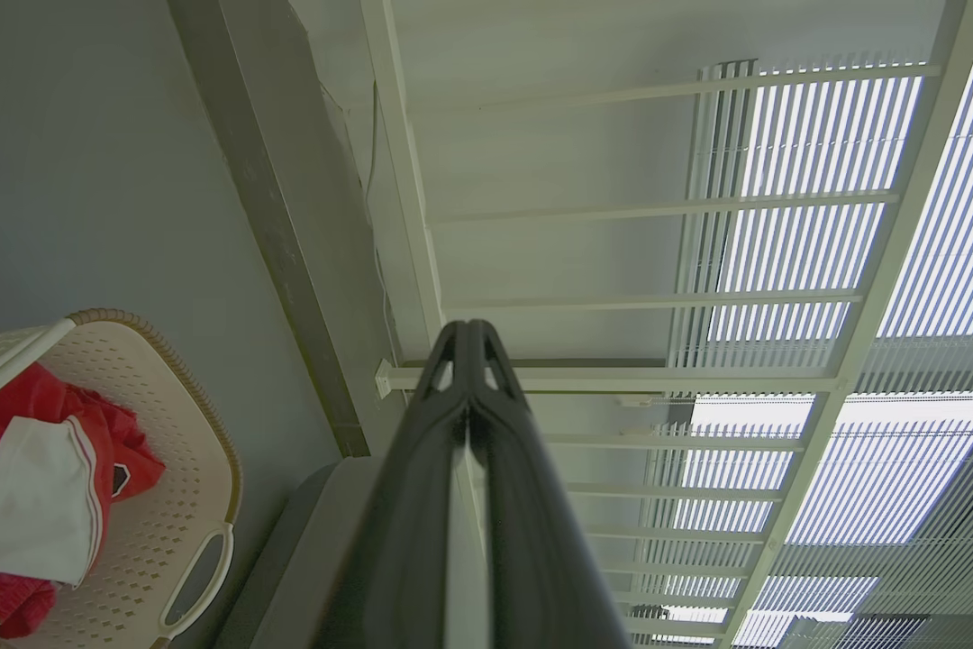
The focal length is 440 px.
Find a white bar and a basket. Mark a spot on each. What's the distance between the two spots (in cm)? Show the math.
White bar: at (761, 201), depth ≈ 75.5 cm
Basket: at (101, 348), depth ≈ 39.0 cm
Offset in the image plane ≈ 88.9 cm
Depth offset = 75.5 - 39.0 = 36.5 cm
Total distance = √(offset in the image plane² + depth offset²) = √(88.9² + 36.5²) = 96.1 cm
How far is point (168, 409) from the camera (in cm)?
45.1
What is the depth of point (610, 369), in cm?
99.0
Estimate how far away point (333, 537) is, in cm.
64.8
